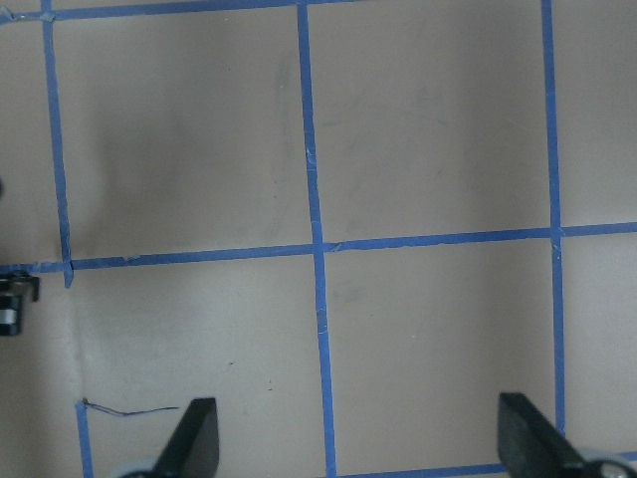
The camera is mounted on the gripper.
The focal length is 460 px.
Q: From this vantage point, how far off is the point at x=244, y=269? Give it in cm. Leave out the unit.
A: 45.8
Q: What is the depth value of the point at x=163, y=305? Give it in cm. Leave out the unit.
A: 45.9
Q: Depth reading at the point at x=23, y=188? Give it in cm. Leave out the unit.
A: 44.8
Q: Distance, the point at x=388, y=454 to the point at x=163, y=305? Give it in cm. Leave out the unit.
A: 27.4
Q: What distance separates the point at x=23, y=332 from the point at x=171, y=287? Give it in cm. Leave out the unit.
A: 15.4
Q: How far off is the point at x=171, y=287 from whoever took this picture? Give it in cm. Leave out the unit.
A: 45.8
